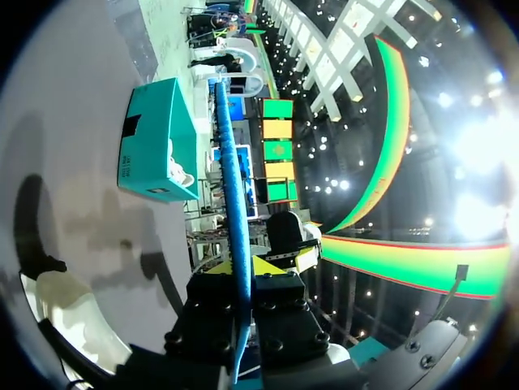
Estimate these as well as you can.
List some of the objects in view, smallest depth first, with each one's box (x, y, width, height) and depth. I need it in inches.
1. teal box: [118, 78, 81, 124], 13.3 in
2. white shoe: [169, 157, 26, 31], 19.7 in

